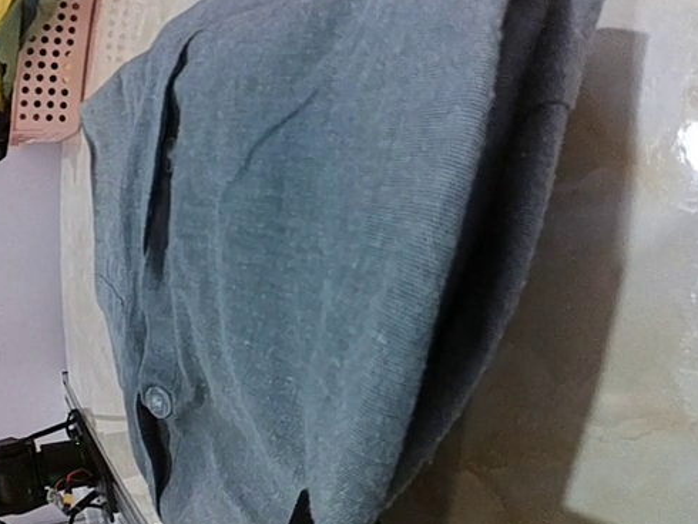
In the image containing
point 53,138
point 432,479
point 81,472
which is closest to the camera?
point 432,479

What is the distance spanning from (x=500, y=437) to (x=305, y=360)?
0.160ft

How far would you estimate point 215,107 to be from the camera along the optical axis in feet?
0.410

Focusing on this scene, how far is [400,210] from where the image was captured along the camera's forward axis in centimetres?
7.5

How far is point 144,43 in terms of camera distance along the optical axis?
29.5 centimetres

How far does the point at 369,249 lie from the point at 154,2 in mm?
299

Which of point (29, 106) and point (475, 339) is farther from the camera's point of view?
point (29, 106)

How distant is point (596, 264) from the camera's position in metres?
0.087

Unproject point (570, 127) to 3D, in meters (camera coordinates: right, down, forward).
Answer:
(0.045, -0.027, 0.089)

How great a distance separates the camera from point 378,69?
8.4 cm

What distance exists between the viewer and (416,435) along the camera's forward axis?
0.079 meters

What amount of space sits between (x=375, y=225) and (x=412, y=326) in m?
0.018

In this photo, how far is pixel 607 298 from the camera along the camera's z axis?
0.280 feet

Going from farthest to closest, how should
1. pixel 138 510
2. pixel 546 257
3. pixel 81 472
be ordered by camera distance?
pixel 81 472, pixel 138 510, pixel 546 257

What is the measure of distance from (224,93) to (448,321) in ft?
0.280

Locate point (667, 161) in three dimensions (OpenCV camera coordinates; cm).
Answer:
(5.8, -1.8, 7.5)

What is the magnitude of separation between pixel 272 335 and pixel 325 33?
0.069 metres

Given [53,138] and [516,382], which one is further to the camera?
[53,138]

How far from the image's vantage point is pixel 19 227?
2.011 ft

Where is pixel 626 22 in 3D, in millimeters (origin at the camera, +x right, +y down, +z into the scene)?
(55, -47, 77)

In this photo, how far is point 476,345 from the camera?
0.076 metres

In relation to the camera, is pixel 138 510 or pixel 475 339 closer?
pixel 475 339

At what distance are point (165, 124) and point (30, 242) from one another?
0.635 metres
